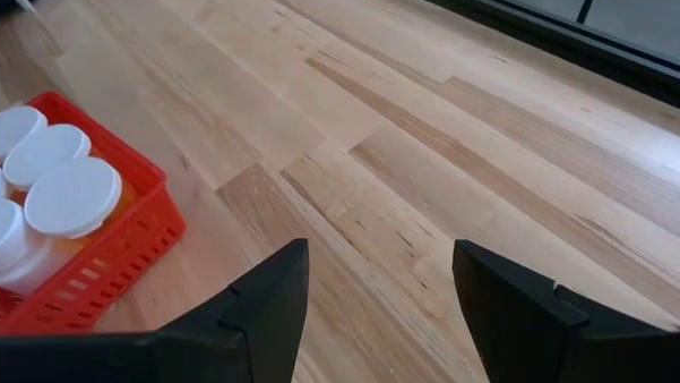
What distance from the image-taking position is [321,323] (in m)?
0.21

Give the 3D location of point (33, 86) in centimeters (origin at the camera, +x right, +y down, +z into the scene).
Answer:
(-31.6, -10.8, 38.6)

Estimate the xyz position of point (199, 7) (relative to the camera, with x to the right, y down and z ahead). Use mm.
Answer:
(-162, -213, 427)

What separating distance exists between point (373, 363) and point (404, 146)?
0.15 m

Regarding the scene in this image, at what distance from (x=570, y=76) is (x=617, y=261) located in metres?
0.15

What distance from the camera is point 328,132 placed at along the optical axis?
0.29 m

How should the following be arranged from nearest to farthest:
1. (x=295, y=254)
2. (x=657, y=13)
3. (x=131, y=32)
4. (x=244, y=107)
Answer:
(x=295, y=254) → (x=244, y=107) → (x=131, y=32) → (x=657, y=13)

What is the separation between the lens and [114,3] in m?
0.46

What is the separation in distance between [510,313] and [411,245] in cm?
15.1

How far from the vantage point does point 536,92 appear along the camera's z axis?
0.28 meters

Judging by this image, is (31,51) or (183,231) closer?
(183,231)

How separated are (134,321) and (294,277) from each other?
0.19 meters

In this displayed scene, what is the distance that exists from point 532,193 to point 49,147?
29.5 cm

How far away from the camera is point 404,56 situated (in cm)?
32.3

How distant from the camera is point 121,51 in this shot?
39.8 cm

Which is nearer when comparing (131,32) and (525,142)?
(525,142)

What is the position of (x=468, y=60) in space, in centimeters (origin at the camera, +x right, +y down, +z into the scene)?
(11.0, -11.1, 30.7)

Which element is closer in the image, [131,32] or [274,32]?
[274,32]

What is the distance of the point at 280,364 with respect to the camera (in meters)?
0.08

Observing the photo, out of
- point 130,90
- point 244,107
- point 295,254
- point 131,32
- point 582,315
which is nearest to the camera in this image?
point 582,315

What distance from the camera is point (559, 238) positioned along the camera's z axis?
211mm

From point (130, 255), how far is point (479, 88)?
27.0cm

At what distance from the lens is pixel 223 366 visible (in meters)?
0.05
